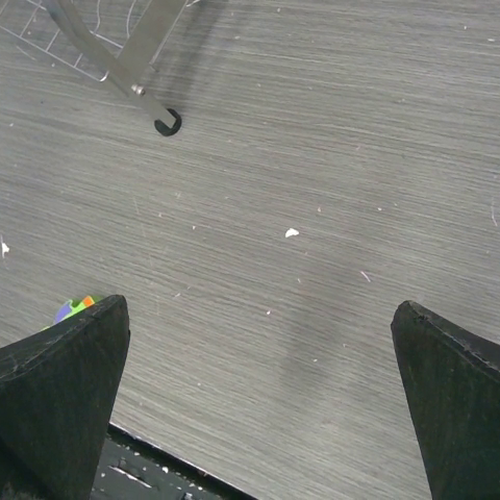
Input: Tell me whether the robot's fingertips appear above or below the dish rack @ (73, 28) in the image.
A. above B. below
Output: B. below
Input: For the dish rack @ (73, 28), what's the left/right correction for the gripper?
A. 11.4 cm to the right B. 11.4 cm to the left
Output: B. 11.4 cm to the left
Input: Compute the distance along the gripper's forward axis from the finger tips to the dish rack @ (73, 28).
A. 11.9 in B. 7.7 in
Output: B. 7.7 in
